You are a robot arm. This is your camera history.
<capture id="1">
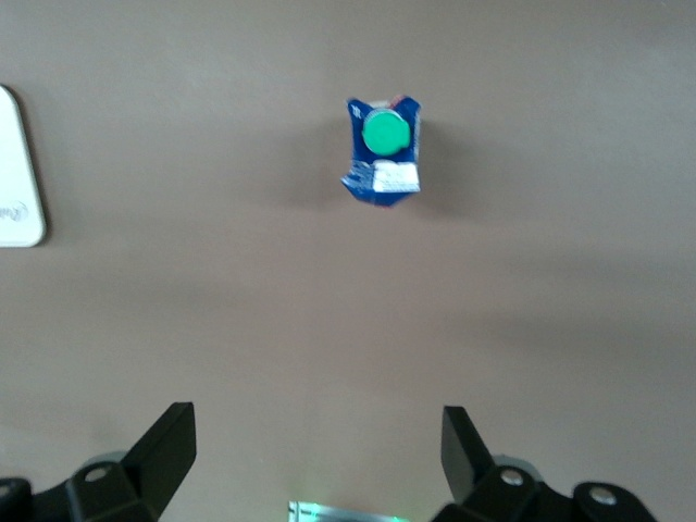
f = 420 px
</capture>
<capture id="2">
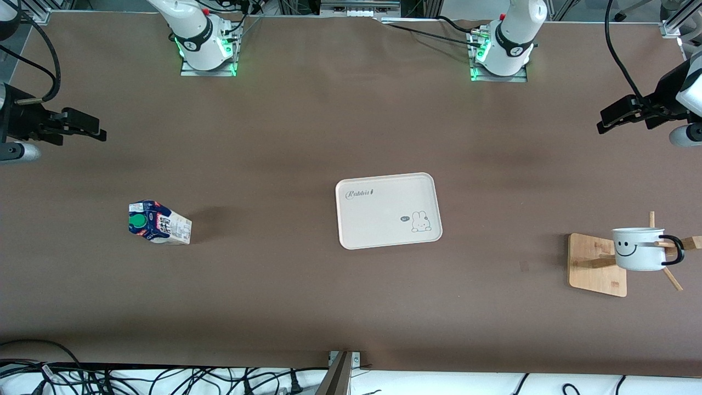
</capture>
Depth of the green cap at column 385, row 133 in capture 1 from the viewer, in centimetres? Roughly 32.0 cm
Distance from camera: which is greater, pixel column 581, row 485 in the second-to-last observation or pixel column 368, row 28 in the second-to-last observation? Pixel column 368, row 28 in the second-to-last observation
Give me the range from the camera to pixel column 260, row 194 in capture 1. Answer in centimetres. Roughly 54.6 cm
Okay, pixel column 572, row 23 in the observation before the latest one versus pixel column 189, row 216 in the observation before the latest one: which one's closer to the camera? Pixel column 572, row 23 in the observation before the latest one
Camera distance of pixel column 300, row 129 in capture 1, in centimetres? Roughly 51.8 cm
